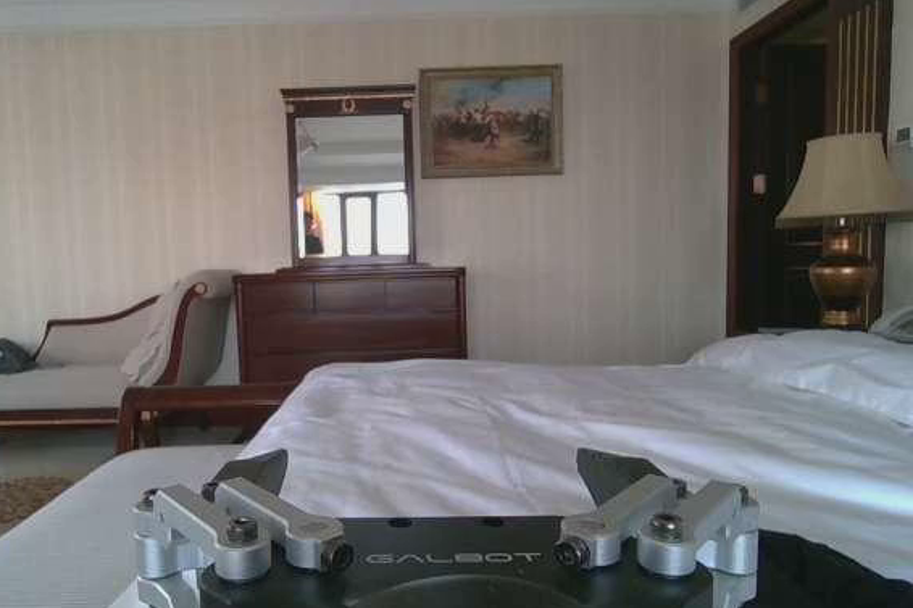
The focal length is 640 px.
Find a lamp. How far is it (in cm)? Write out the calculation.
Location: (846, 187)
Opposite edges: (815, 287), (877, 133)
Size in pixels = √((877 - 815)² + (287 - 133)²) = 166 px
Actual size ≈ 58.6 cm
Distance = focal length · actual size / size in pixels = 640 · 58.6 / 166 = 225.9 cm
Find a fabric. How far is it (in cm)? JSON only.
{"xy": [857, 368], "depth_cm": 121.0}
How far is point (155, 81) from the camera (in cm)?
357.3
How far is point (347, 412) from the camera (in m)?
1.223
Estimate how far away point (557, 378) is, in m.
1.416
